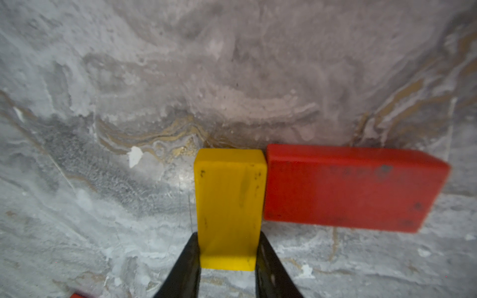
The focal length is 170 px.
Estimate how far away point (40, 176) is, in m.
0.101
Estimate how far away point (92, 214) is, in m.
0.107
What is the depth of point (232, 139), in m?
0.077
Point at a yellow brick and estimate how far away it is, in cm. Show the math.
Location: (234, 201)
Edge pixels: (196, 208), (261, 210)
Size in pixels = √((261 - 196)² + (210 - 208)²) = 65 px
True size ≈ 2.8 cm
Depth = focal length · true size / size in pixels = 170 · 2.8 / 65 = 7.3 cm
